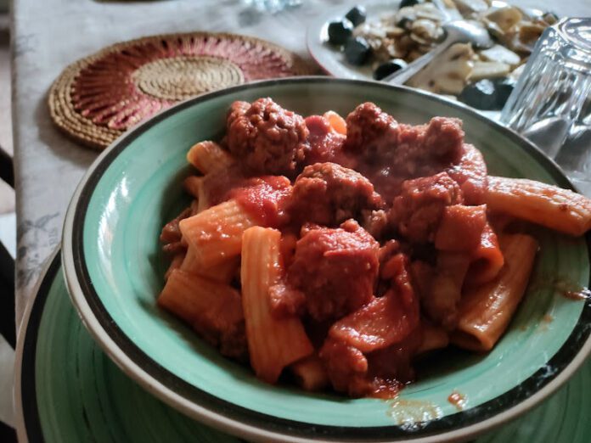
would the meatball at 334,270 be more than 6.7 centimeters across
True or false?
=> False.
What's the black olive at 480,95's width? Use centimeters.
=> 2.0 centimeters.
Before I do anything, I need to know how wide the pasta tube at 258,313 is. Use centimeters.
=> 1.7 centimeters.
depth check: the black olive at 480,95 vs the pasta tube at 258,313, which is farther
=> The black olive.
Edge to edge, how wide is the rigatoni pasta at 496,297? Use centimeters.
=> 1.5 centimeters.
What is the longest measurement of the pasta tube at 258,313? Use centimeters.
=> 5.1 centimeters.
